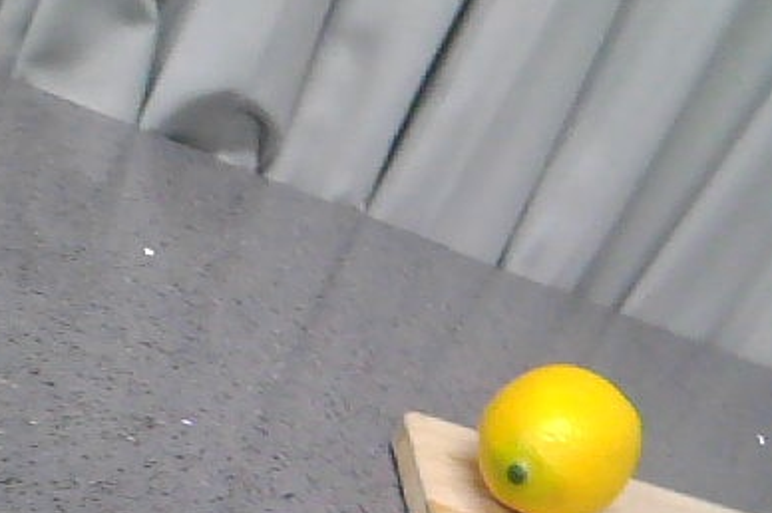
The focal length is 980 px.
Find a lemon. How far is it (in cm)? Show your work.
Pixel: (562, 434)
Opposite edges: (486, 407), (630, 479)
Size in the image = √((630 - 486)² + (479 - 407)²) = 161 px
Real size ≈ 6.7 cm
Depth = focal length × real size / size in the image = 980 × 6.7 / 161 = 40.8 cm
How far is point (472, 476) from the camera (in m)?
0.437
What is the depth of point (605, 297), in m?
0.828
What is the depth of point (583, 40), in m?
0.711
